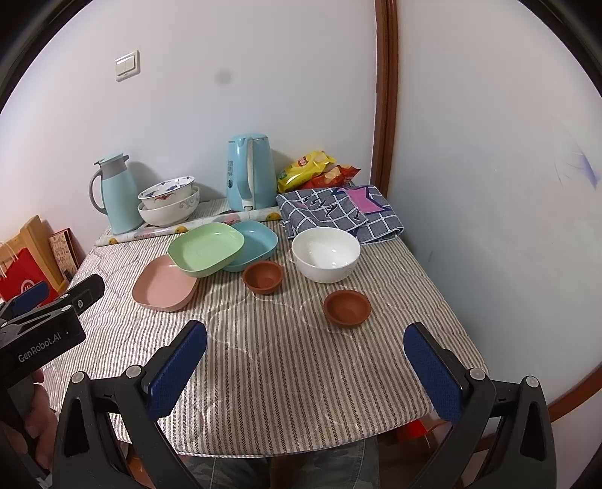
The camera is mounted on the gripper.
Between the surface at [380, 81] and the surface at [500, 251], the greater distance from the camera belongs to the surface at [380, 81].
The scene depth at the surface at [219, 356] is 11.8 inches.
The surface at [266, 122] sits 24.1 inches from the camera.
The vector from the surface at [442, 333] to the surface at [500, 251] has a length of 8.2 inches.
In camera coordinates, the surface at [141, 301] has a depth of 14.1 inches.
The direct distance between the surface at [266, 122] and the surface at [240, 393] works out to 27.1 inches.
Along the camera's viewing axis, the surface at [240, 393] is 10.2 inches out.
The range from the camera to the surface at [442, 333] is 12.8 inches.
